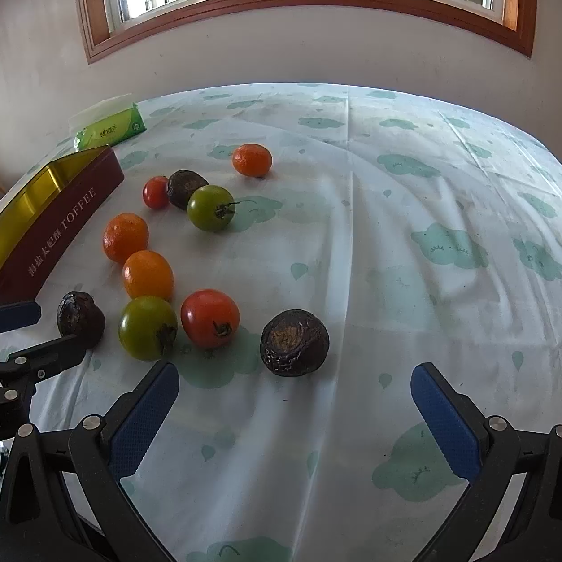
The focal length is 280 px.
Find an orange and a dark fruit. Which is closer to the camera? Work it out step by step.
Orange: pixel (126, 233), depth ~ 17.8 cm
Dark fruit: pixel (296, 340), depth ~ 13.1 cm
Comparison: 13.1 < 17.8
Closer: dark fruit
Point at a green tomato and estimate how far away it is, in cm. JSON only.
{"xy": [149, 322], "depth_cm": 13.0}
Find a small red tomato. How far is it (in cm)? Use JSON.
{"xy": [208, 314], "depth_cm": 13.6}
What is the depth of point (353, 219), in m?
0.211
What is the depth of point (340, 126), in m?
0.333
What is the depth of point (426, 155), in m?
0.282
